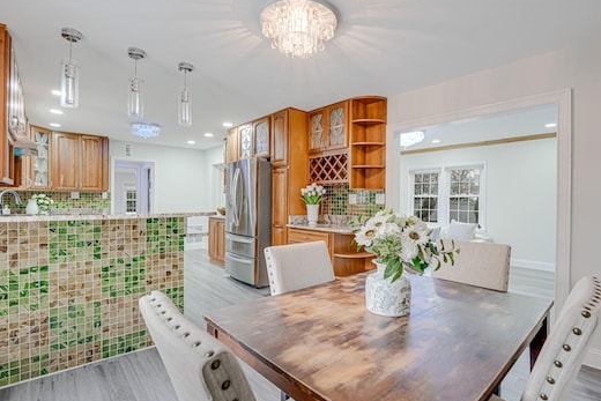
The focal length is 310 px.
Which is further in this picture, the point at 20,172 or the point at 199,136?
the point at 199,136

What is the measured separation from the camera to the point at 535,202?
548 centimetres

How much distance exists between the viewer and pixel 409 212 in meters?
7.13

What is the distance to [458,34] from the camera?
2.17m

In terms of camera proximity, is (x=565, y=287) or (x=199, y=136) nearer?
(x=565, y=287)

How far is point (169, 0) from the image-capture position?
1903mm

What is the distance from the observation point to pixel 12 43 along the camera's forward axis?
2.45 m

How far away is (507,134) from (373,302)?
567 centimetres

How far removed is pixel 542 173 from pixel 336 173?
411 centimetres

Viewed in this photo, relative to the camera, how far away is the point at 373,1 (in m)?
1.86

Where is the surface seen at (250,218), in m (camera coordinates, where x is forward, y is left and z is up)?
(4.32, 0.68, -0.26)

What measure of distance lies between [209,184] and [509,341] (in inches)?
284

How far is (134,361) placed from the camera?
7.67 feet

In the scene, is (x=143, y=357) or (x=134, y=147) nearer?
(x=143, y=357)

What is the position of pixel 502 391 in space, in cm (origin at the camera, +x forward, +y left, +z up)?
(196, -130, -123)

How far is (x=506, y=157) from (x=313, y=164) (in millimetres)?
4029

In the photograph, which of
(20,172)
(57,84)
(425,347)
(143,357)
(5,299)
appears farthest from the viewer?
(20,172)

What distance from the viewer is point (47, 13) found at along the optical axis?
207cm

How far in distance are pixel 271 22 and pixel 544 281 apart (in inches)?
205

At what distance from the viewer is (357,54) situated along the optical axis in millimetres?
2539

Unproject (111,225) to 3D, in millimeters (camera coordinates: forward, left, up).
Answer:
(2368, 1386, -189)

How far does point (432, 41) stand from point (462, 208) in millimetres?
4998

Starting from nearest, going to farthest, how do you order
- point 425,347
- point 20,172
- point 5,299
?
1. point 425,347
2. point 5,299
3. point 20,172
